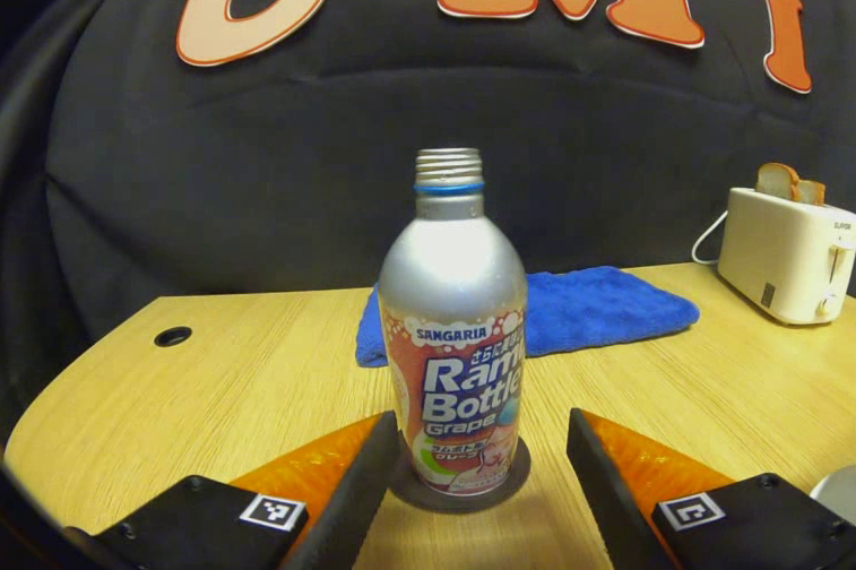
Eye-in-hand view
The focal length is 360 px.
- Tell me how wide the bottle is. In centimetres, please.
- 5.2cm
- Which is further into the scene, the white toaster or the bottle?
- the white toaster
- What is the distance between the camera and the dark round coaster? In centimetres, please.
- 15.7cm
